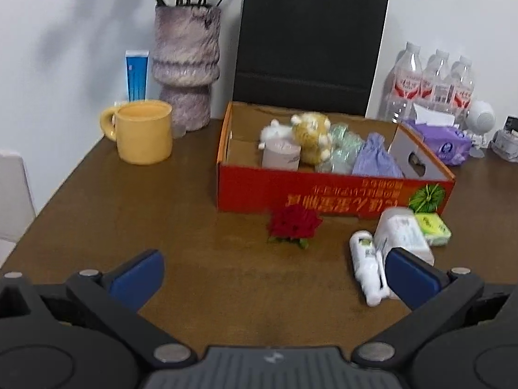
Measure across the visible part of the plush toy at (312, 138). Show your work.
Physical size ≈ 5.3 cm
Edge pixels: (294, 141), (329, 136)
Size in pixels = sqrt((329 - 294)^2 + (141 - 136)^2) = 35 px
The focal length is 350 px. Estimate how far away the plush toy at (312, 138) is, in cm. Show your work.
Distance = focal length * physical size / size in pixels = 350 * 5.3 / 35 = 53.0 cm
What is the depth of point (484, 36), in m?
0.699
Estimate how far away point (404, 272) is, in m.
0.120
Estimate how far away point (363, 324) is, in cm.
30.4
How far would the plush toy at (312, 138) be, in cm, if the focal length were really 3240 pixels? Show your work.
Distance = focal length * physical size / size in pixels = 3240 * 5.3 / 35 = 490.6 cm
